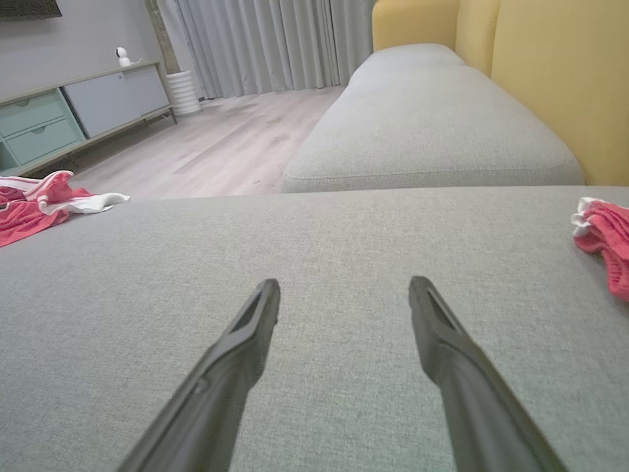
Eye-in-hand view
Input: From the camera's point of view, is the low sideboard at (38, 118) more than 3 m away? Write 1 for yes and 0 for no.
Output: 0
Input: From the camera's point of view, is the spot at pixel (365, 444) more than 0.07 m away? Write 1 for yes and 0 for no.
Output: 1
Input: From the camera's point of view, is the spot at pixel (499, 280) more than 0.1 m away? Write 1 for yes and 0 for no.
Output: 1
